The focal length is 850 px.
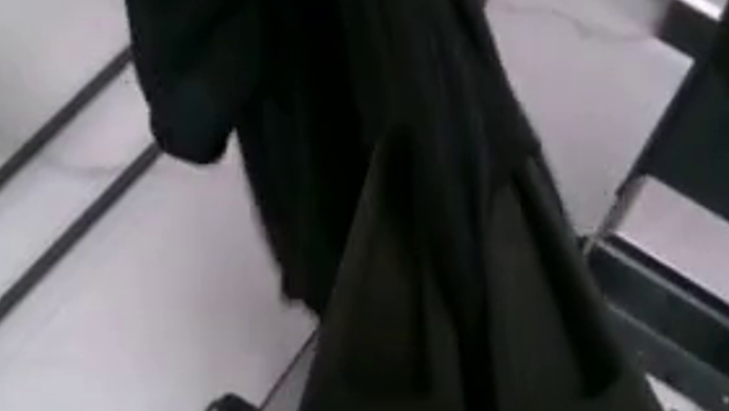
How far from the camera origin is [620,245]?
1.761ft

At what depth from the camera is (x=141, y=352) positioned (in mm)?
1036

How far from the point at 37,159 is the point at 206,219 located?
25.8 centimetres

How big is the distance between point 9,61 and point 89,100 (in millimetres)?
150

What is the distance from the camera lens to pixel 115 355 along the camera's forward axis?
3.397 ft

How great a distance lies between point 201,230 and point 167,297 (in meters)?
0.098

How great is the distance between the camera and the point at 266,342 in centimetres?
103.9

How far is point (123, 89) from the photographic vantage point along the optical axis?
1.199 meters

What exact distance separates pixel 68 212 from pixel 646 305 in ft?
2.669

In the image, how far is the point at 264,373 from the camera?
1.022 metres

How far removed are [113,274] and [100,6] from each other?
1.427 ft

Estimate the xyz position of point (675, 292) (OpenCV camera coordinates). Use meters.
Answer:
(0.192, 0.054, 0.523)

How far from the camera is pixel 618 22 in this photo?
1215mm

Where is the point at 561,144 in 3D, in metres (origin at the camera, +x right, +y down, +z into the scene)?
(0.265, -0.083, 1.137)

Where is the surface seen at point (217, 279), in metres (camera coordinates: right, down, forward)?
(-0.184, 0.093, 1.074)

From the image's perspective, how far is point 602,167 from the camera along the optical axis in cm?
111.3

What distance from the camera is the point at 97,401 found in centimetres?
101.3
